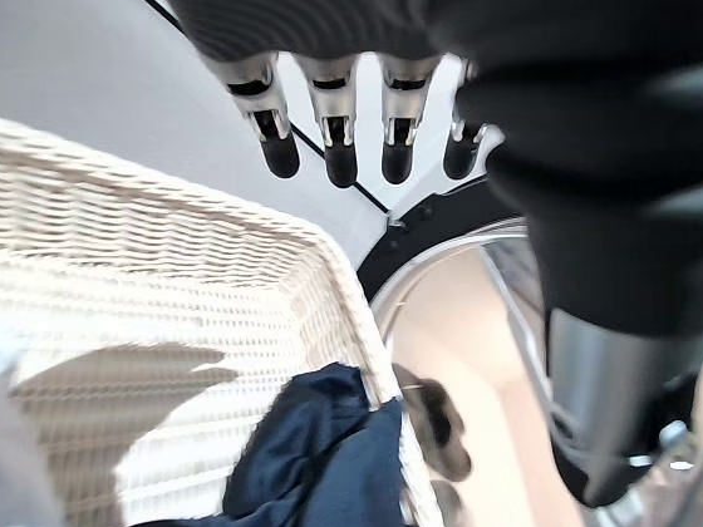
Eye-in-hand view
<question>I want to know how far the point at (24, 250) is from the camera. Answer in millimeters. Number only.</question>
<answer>226</answer>
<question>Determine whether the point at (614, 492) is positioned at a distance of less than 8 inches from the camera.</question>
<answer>Yes.</answer>
